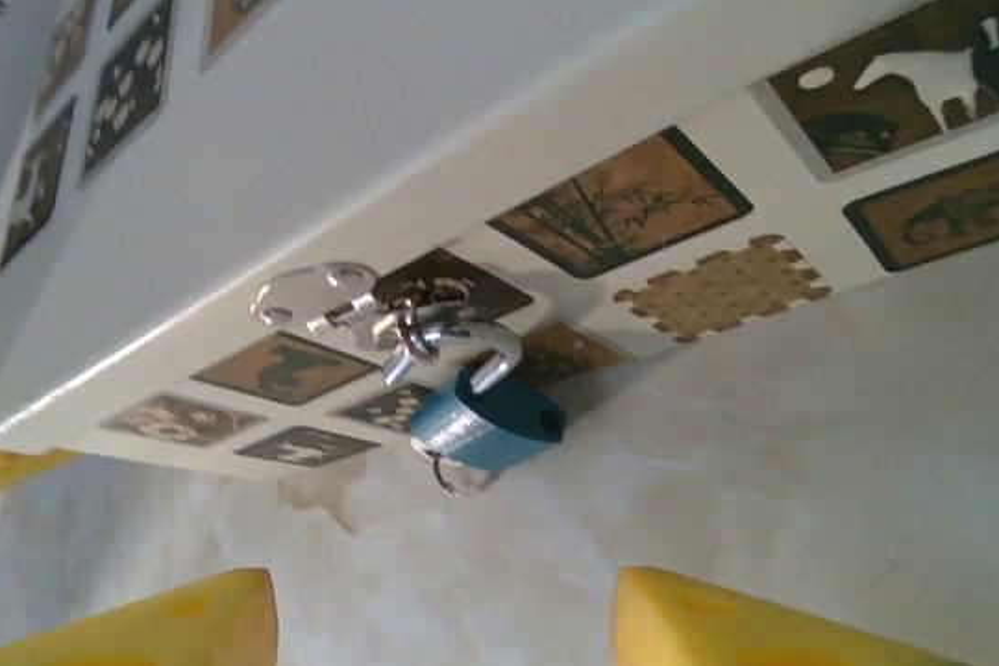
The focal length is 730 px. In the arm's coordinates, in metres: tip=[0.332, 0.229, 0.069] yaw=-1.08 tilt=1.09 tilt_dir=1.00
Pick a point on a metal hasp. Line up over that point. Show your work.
Metal hasp: at (320, 300)
Spot straight below the gripper: (660, 620)
Gap right in the image ≈ -0.012 m
Gap up in the image ≈ 0.043 m
Image right, in the arm's axes = (cos(yaw), sin(yaw)) = (cos(-1.08), sin(-1.08)) = (0.471, -0.882)
Image up, in the arm's axes = (-sin(yaw), cos(yaw)) = (0.882, 0.471)
Move = gap right × image right + gap up × image up = -0.012 × (0.471, -0.882) + 0.043 × (0.882, 0.471) = (0.032, 0.031) m
Goal = tip + move = (0.332, 0.229) + (0.032, 0.031) = (0.364, 0.260) m
Distance to move = √(0.032² + 0.031²) = 0.045 m
Lined up to begin with (within 0.02 m)? 0.045 ≥ 0.02, so no
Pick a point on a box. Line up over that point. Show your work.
Box: at (496, 43)
Spot straight below the gripper: (660, 620)
Gap right in the image ≈ 0.031 m, after correcting for the viewing angle (in raw pixels, the point is left of the landing spot)
Gap up in the image ≈ 0.056 m
Image right, in the arm's axes = (cos(yaw), sin(yaw)) = (cos(-1.08), sin(-1.08)) = (0.471, -0.882)
Image up, in the arm's axes = (-sin(yaw), cos(yaw)) = (0.882, 0.471)
Move = gap right × image right + gap up × image up = 0.031 × (0.471, -0.882) + 0.056 × (0.882, 0.471) = (0.064, -0.001) m
Goal = tip + move = (0.332, 0.229) + (0.064, -0.001) = (0.396, 0.228) m
Distance to move = √(0.064² + (-0.001)²) = 0.064 m
Lined up to begin with (within 0.02 m)? 0.064 ≥ 0.02, so no
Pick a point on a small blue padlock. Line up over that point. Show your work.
Small blue padlock: at (483, 419)
Spot straight below the gripper: (660, 620)
Gap right in the image ≈ -0.016 m
Gap up in the image ≈ 0.036 m
Image right, in the arm's axes = (cos(yaw), sin(yaw)) = (cos(-1.08), sin(-1.08)) = (0.471, -0.882)
Image up, in the arm's axes = (-sin(yaw), cos(yaw)) = (0.882, 0.471)
Move = gap right × image right + gap up × image up = -0.016 × (0.471, -0.882) + 0.036 × (0.882, 0.471) = (0.024, 0.031) m
Goal = tip + move = (0.332, 0.229) + (0.024, 0.031) = (0.356, 0.260) m
Distance to move = √(0.024² + 0.031²) = 0.039 m
Lined up to begin with (within 0.02 m)? 0.039 ≥ 0.02, so no
